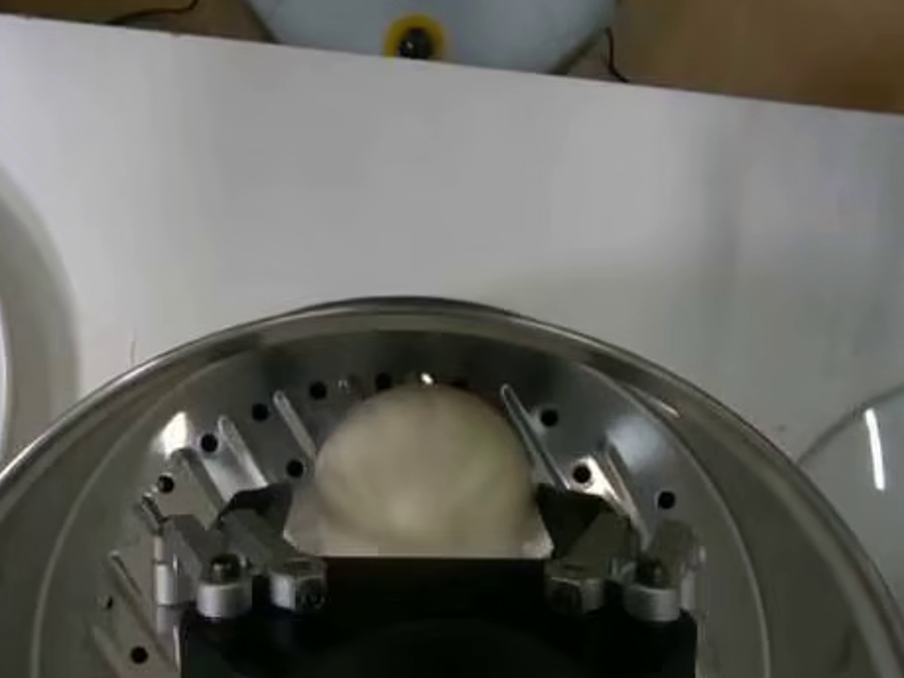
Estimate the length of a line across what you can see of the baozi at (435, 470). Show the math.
Real size ≈ 7.2 cm
Endpoints: (314, 470), (534, 470)
Apparent size = 534 - 314 = 220 px
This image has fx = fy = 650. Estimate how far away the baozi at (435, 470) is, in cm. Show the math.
Distance from the camera = focal length · real size / apparent size = 650 · 7.2 / 220 = 21.3 cm
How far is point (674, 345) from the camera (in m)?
0.382
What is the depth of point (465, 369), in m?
0.239
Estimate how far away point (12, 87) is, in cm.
37.5
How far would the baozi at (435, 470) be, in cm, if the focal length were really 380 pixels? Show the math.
Distance from the camera = focal length · real size / apparent size = 380 · 7.2 / 220 = 12.4 cm
